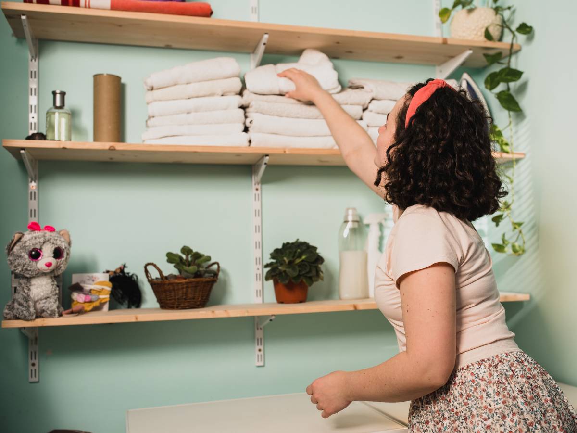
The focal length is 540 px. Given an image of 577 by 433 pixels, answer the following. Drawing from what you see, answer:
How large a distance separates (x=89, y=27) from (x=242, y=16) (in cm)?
50

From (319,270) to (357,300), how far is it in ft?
0.58

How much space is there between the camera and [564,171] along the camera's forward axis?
170 cm

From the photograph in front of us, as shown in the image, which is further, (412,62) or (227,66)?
(412,62)

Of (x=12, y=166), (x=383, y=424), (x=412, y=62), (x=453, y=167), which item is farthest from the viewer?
(x=412, y=62)

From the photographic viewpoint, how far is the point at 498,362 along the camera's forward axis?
95cm

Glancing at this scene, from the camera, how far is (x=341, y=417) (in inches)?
55.8

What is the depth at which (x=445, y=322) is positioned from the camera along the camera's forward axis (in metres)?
0.86

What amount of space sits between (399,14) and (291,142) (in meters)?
0.71

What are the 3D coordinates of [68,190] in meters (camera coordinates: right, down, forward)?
(-0.68, -0.08, 1.68)

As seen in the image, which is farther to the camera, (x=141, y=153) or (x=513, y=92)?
(x=513, y=92)

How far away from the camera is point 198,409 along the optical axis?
151 cm

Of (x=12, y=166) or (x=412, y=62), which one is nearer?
(x=12, y=166)

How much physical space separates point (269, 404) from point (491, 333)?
799mm

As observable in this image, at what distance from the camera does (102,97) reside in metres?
1.61

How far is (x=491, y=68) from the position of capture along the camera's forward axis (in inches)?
79.7

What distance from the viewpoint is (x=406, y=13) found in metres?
2.01

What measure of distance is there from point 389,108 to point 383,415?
3.15 ft

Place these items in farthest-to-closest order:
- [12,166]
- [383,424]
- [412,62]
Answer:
[412,62] → [12,166] → [383,424]

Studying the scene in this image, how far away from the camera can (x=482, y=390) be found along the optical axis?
93 cm

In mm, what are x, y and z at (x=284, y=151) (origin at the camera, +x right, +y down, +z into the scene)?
(-11, -196, 1635)

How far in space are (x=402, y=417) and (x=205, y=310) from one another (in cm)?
60

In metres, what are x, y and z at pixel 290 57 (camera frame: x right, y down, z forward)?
(0.01, -0.55, 1.90)
